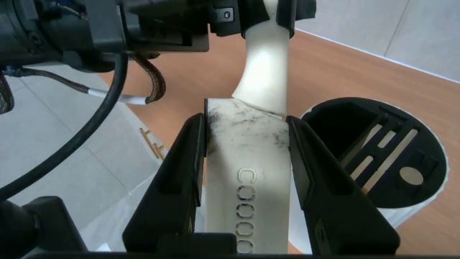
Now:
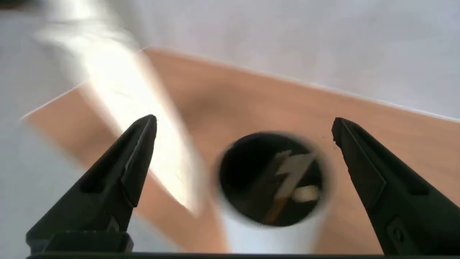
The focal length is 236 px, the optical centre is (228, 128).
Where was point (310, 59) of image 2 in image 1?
[402, 26]
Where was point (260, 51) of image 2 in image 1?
[339, 12]
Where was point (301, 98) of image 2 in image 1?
[379, 72]
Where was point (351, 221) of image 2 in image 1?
[432, 218]
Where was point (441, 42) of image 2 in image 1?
out of view
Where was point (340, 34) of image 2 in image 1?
out of view
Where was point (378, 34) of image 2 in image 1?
out of view
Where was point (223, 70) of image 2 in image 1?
hidden
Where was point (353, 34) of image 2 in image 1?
out of view
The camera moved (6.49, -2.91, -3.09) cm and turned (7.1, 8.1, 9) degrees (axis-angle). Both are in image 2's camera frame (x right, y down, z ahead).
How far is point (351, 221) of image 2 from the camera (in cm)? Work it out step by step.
Match in image 1: (432, 218)
Lens distortion: small
Without the rotation = (432, 218) rotated by (-7.1, -8.1, -9) degrees = (400, 212)
Shift in x = 400 - 351 = 49 px
Pixels from centre = 400 - 228 = 172 px
Depth = (focal length · move right - pixels from centre · move ahead) / shift = (236 · 6.49 - 172 · (-3.09)) / 49 = (1531.64 - (-531.48)) / 49 = 2063.12 / 49 = 42.1 cm
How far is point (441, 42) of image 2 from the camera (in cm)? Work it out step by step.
Match in image 1: out of view, so can't triangulate
Estimated depth ≈ 49.5 cm
